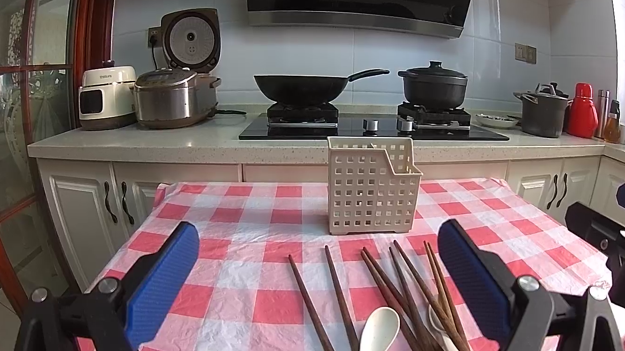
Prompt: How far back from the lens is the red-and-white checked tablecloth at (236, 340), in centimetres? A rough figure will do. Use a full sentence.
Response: From where the picture was taken, the red-and-white checked tablecloth at (236, 340) is about 24 cm away.

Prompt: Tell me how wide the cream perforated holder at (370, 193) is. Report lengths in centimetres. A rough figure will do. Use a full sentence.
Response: The estimated width of the cream perforated holder at (370, 193) is 14 cm.

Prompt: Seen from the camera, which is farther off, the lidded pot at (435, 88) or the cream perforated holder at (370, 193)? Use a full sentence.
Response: Of the two, the lidded pot at (435, 88) and the cream perforated holder at (370, 193), the farther is the lidded pot.

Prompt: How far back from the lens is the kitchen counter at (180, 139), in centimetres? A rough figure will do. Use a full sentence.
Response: The depth of the kitchen counter at (180, 139) is 70 cm.

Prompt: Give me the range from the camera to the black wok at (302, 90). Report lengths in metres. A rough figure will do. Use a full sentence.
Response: Relative to the camera, the black wok at (302, 90) sits at a depth of 0.83 m.

